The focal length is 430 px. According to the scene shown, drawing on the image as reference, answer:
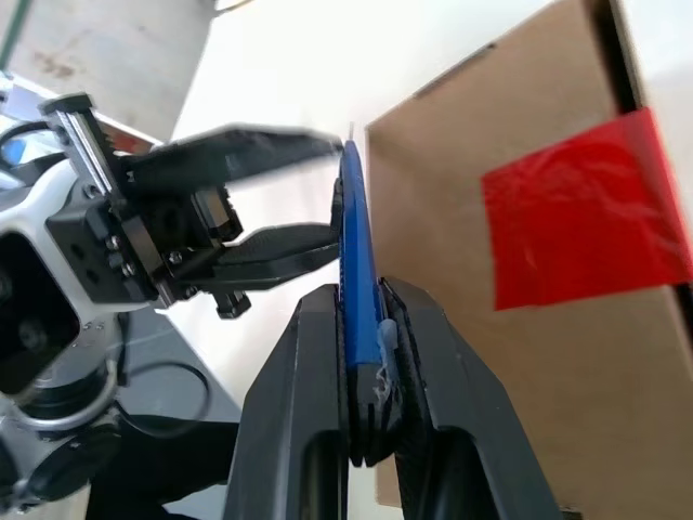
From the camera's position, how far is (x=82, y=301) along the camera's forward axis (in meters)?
0.142

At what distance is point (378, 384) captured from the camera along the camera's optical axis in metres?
0.065

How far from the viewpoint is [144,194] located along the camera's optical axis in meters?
0.142

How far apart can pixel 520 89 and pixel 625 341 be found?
76 millimetres

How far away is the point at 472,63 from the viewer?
143 mm

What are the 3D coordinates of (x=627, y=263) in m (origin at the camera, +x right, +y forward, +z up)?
(0.066, 0.096, -0.001)

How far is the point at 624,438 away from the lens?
0.088 m

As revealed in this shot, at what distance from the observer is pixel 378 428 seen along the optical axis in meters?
0.063

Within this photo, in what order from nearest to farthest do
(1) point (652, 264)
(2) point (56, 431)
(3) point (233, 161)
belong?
(1) point (652, 264)
(3) point (233, 161)
(2) point (56, 431)

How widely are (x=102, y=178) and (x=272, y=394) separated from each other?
0.106 m

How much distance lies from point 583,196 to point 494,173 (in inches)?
1.09

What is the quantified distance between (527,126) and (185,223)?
11.8 centimetres

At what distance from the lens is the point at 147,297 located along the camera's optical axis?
14.2 centimetres

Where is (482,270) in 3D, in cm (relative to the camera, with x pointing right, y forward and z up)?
(4.2, 12.4, -0.4)

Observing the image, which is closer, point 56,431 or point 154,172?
point 154,172

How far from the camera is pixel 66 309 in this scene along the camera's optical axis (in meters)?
0.137

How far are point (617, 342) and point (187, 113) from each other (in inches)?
27.37

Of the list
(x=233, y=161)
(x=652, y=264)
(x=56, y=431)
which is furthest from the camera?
(x=56, y=431)

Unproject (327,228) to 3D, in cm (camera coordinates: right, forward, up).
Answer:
(-0.4, 14.0, 1.0)

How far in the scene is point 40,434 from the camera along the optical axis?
0.278 metres

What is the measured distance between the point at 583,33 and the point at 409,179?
2.57 inches

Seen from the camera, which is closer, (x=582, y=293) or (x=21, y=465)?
(x=582, y=293)

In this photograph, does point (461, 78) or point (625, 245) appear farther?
point (461, 78)
